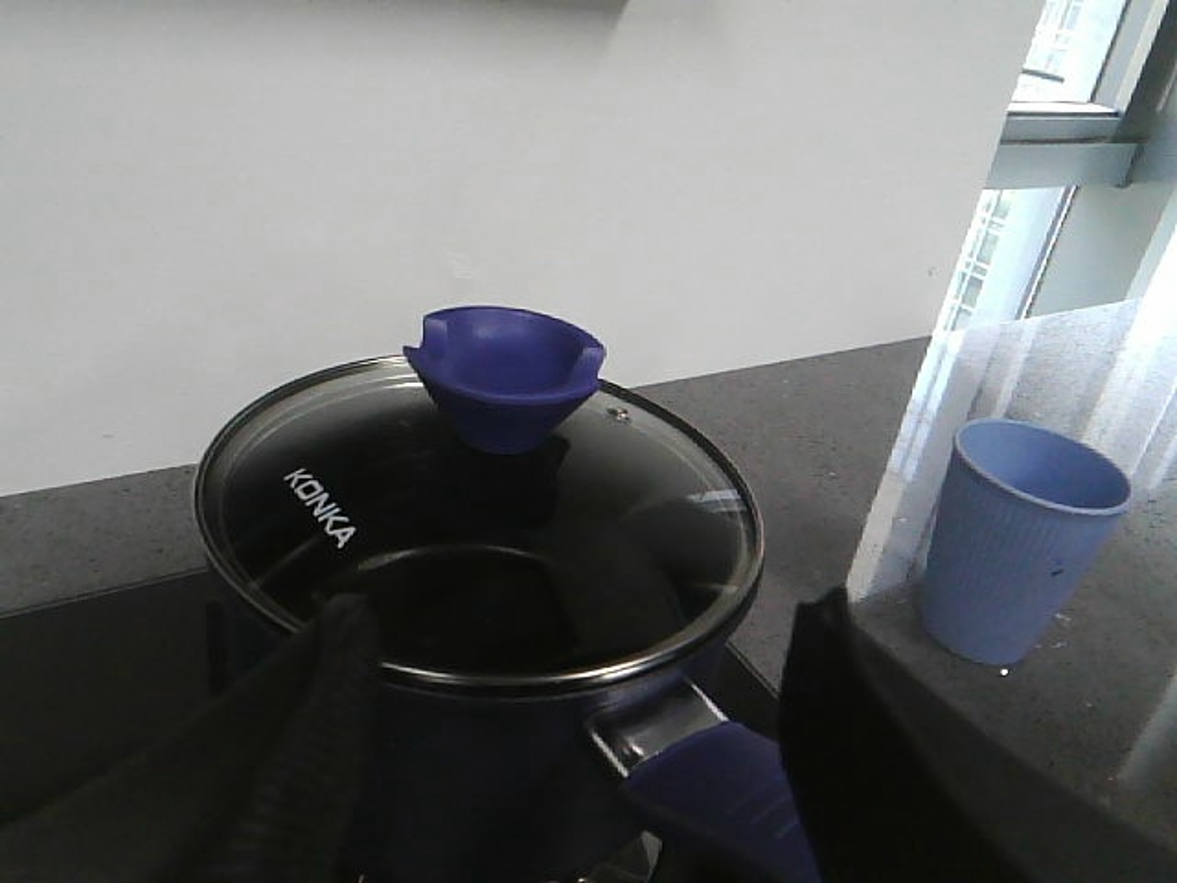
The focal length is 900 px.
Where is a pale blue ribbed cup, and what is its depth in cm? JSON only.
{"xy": [1032, 501], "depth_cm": 42.0}
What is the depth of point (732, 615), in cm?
23.3
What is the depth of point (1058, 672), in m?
0.458
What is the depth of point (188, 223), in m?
0.453
